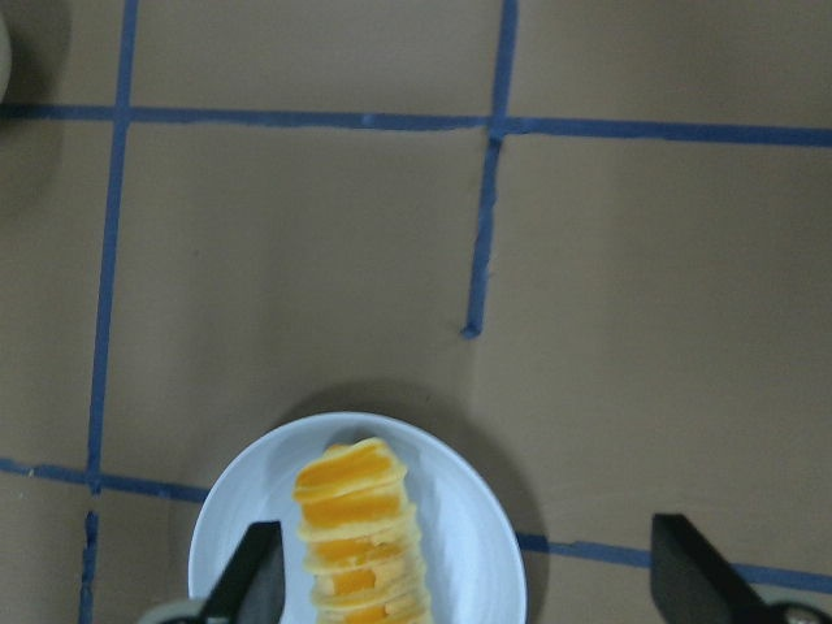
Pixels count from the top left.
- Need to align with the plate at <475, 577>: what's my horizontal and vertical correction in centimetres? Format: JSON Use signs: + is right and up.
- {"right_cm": 2.1, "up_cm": -11.9}
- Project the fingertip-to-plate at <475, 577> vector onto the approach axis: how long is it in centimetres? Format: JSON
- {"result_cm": 18.2}
